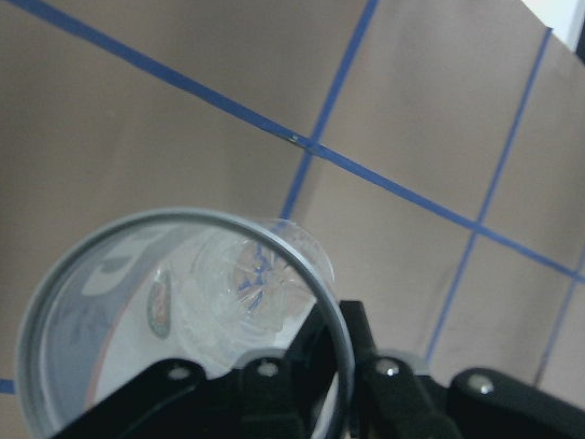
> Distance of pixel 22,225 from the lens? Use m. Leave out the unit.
0.310
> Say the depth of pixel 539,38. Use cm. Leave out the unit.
56.1
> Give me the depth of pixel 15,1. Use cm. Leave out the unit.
26.9
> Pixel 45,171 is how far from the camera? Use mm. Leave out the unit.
308
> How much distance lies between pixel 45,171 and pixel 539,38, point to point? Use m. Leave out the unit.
0.529
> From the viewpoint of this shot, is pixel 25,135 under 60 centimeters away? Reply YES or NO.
YES
